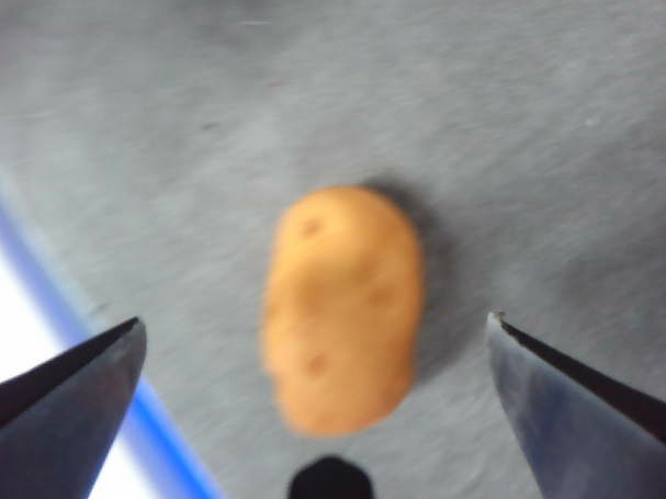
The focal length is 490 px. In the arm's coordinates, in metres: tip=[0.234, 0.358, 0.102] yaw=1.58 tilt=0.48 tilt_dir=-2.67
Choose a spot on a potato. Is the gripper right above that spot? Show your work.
Potato: pixel (343, 296)
Spot straight below the gripper: (347, 316)
Offset right in the image ≈ -0.002 m
Offset up in the image ≈ 0.006 m
Image right, in the arm's axes = (cos(yaw), sin(yaw)) = (cos(1.58), sin(1.58)) = (-0.009, 1.000)
Image up, in the arm's axes = (-sin(yaw), cos(yaw)) = (-1.000, -0.009)
Move = offset right × image right + offset up × image up = -0.002 × (-0.009, 1.000) + 0.006 × (-1.000, -0.009) = (-0.006, -0.002) m
Target = tip + move = (0.234, 0.358) + (-0.006, -0.002) = (0.228, 0.356) m
Distance to move = √((-0.006)² + (-0.002)²) = 0.006 m
Lined up (within 0.02 m)? 0.006 < 0.02, so yes
